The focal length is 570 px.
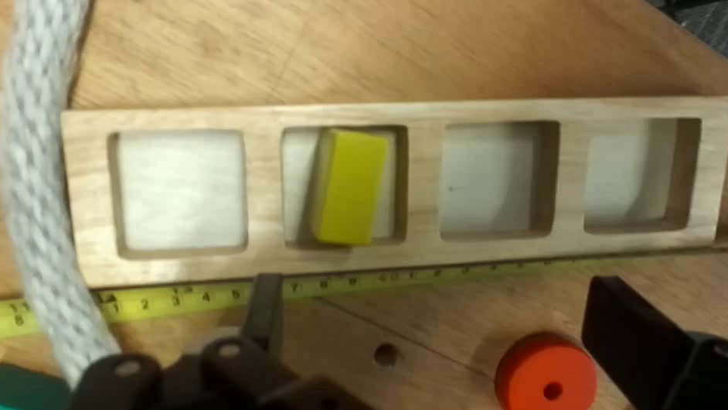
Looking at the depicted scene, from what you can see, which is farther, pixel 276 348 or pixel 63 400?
pixel 63 400

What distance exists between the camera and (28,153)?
153 mm

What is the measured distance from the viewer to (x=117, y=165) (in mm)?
162

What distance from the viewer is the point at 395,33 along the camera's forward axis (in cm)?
17.8

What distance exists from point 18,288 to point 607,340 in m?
0.17

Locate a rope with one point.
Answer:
(49,92)

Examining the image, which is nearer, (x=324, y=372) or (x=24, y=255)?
(x=24, y=255)

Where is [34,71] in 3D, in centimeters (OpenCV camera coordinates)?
(-9.0, -3.6, 15.0)

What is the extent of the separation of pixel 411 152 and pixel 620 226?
8.2cm

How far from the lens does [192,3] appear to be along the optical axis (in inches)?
6.46

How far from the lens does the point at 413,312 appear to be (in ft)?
0.65

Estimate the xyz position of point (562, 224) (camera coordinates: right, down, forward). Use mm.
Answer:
(65, 7, 193)

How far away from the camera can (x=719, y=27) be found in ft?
3.76

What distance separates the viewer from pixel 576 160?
19.0 cm

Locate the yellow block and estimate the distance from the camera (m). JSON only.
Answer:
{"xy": [350, 187], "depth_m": 0.168}

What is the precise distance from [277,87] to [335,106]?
20mm

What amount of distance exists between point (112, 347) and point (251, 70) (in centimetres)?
9.5

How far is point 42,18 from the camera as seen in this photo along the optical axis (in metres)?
0.15

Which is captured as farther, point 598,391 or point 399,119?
point 598,391
